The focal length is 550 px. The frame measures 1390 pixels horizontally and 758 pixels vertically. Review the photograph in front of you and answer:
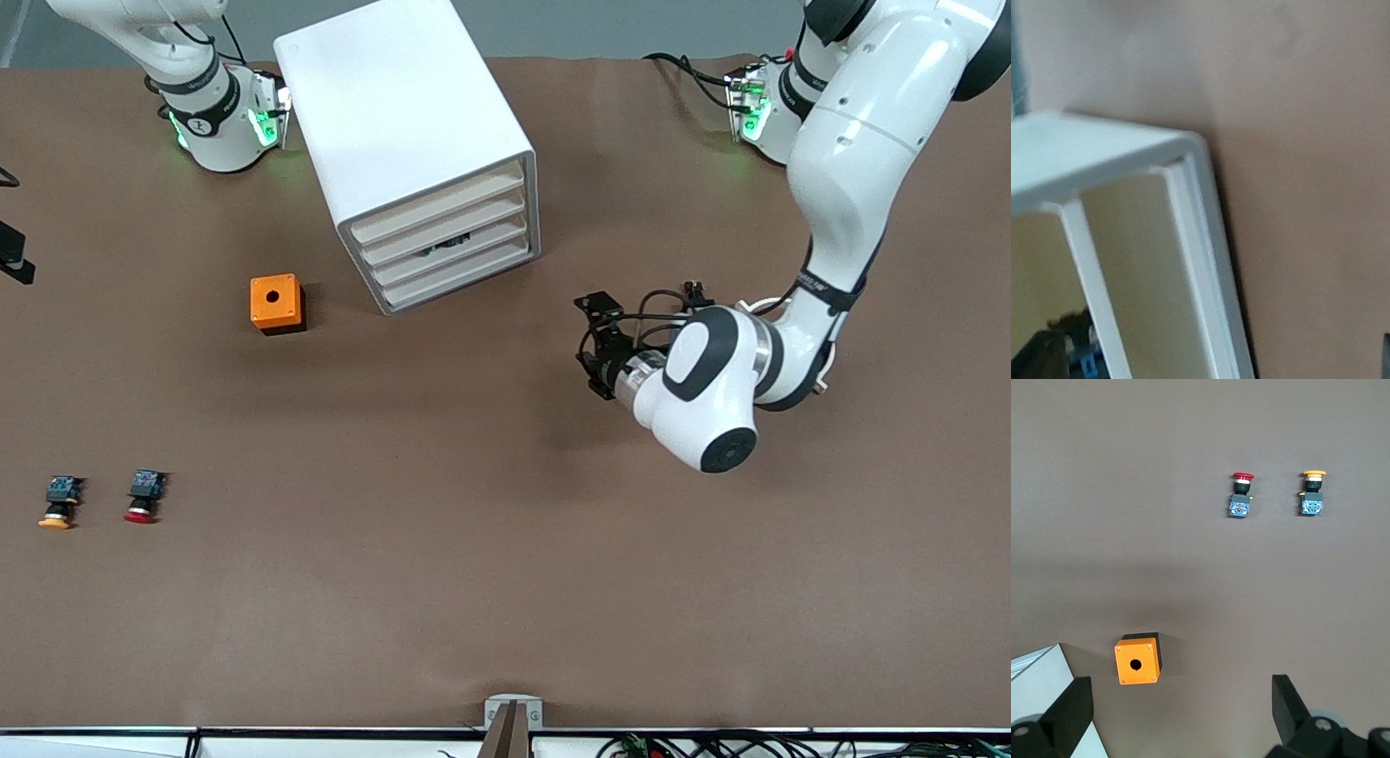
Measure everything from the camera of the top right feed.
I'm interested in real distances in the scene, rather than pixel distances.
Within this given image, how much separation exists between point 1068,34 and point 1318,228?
1.190ft

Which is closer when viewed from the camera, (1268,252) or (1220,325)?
(1268,252)

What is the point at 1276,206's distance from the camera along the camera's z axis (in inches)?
12.05

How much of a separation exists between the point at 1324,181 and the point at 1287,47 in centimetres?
6.6

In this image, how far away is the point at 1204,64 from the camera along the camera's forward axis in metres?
0.33

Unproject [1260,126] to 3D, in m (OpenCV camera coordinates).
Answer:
(0.033, -0.034, 0.296)

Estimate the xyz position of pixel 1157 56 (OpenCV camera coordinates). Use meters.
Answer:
(-0.029, -0.092, 0.380)

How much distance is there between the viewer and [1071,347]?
1.174 ft

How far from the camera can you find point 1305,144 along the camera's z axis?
0.27 m

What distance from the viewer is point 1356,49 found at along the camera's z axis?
21.7 cm

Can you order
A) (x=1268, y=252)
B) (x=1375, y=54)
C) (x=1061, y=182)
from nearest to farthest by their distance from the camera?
(x=1375, y=54) < (x=1061, y=182) < (x=1268, y=252)

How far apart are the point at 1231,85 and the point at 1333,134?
0.277ft

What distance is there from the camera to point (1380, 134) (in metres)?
0.22

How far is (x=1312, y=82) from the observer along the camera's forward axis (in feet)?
0.81

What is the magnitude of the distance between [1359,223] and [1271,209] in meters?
0.07

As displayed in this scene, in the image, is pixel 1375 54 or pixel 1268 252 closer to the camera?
pixel 1375 54

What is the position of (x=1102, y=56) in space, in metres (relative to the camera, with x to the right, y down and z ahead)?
(-0.083, -0.114, 0.474)

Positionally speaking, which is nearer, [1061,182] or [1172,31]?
[1061,182]

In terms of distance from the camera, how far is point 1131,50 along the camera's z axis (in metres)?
0.42

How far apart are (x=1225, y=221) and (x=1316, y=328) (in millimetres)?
95

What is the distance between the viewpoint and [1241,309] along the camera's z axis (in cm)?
38.8

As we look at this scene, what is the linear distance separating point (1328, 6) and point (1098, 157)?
0.17 m

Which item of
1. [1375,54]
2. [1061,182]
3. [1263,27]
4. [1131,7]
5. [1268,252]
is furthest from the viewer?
[1131,7]
